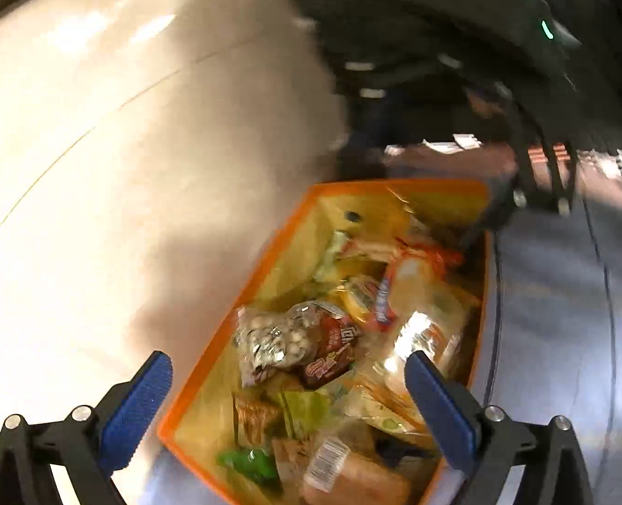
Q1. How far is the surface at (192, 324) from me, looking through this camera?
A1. 9.8 in.

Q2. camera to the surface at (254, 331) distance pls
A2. 10.1 in.

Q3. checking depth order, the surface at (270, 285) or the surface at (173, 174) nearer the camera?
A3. The surface at (173, 174).

